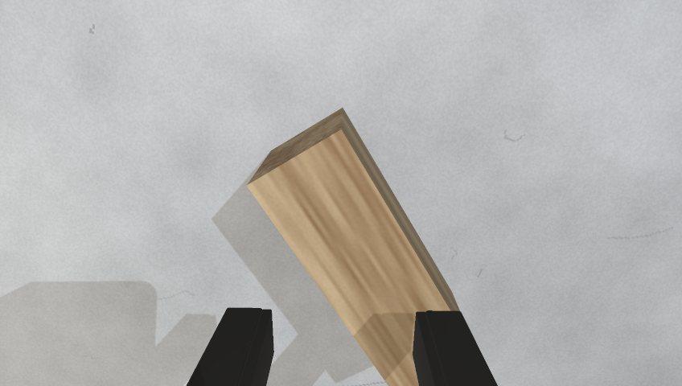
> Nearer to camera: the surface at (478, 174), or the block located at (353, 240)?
block located at (353, 240)
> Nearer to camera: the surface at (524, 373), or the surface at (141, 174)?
surface at (141, 174)
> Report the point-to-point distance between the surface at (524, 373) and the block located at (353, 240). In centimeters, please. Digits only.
10.0
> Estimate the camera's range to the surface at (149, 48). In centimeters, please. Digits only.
11.8
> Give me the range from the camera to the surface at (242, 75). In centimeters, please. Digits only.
12.1
